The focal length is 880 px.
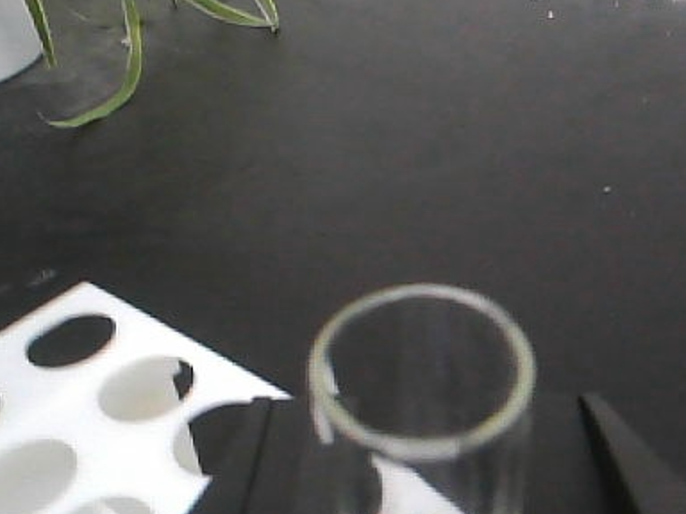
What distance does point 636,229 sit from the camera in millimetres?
420

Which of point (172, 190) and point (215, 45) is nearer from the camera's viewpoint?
point (172, 190)

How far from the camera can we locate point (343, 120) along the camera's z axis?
1.787 feet

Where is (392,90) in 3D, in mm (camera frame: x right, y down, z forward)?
(32, -109, 573)

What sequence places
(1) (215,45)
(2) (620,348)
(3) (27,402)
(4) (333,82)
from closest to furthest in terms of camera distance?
(3) (27,402), (2) (620,348), (4) (333,82), (1) (215,45)

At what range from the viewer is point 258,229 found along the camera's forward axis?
45.6 centimetres

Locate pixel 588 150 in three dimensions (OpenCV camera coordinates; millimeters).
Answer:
(138, -60, 485)

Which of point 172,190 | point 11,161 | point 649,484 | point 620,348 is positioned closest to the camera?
point 649,484

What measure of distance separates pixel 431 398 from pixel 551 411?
19 mm

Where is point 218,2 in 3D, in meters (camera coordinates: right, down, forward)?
(-0.091, -0.189, 0.659)

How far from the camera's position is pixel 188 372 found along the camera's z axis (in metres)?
0.238

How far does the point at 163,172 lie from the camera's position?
514mm

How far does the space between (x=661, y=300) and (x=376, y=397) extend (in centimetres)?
30.9

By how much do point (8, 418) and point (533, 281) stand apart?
0.785 ft

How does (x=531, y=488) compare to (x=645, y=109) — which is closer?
(x=531, y=488)

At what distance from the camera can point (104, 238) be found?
46.5cm

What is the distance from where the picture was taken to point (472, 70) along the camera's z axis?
586 millimetres

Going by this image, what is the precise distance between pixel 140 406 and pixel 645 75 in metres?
0.434

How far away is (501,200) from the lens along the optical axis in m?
0.453

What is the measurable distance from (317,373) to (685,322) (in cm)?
30.6

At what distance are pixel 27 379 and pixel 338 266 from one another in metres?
0.200

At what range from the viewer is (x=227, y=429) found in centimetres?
21.9
